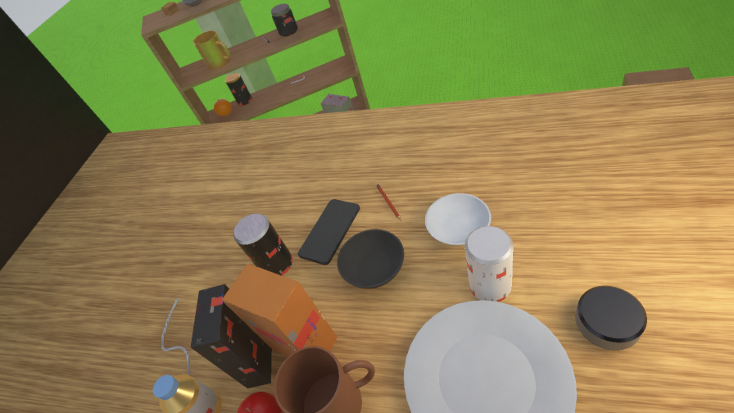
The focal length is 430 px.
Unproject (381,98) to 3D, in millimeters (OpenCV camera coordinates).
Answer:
(79, -592, 2365)

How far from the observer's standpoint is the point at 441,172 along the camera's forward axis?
88.2cm

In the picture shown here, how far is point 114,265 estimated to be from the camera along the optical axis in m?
0.934

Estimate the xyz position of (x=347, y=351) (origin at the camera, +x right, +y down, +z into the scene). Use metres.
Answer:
(-0.031, 0.231, 0.684)

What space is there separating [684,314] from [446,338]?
1.089 feet

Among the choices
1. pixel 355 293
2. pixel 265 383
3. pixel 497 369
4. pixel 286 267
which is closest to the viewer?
pixel 497 369

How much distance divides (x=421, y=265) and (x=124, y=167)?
886 mm

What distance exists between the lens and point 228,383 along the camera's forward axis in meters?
0.697

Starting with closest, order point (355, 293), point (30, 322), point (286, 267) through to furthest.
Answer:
point (355, 293) < point (286, 267) < point (30, 322)

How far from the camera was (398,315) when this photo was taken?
2.309ft

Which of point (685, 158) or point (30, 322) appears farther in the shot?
point (30, 322)

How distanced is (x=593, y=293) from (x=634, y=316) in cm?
5.6

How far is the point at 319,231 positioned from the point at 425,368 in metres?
0.338

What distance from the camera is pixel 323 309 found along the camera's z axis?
74.4 centimetres

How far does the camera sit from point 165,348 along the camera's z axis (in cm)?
76.5

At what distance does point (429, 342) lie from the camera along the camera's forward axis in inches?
25.55

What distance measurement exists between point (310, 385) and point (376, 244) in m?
0.263

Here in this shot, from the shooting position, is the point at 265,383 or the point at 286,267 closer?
the point at 265,383

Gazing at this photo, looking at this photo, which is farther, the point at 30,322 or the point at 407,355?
the point at 30,322

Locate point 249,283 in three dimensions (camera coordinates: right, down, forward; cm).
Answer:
(-16.0, 10.5, 58.6)

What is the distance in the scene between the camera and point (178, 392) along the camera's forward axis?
0.602 meters

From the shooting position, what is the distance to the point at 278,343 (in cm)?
64.1

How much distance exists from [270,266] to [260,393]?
0.225 meters
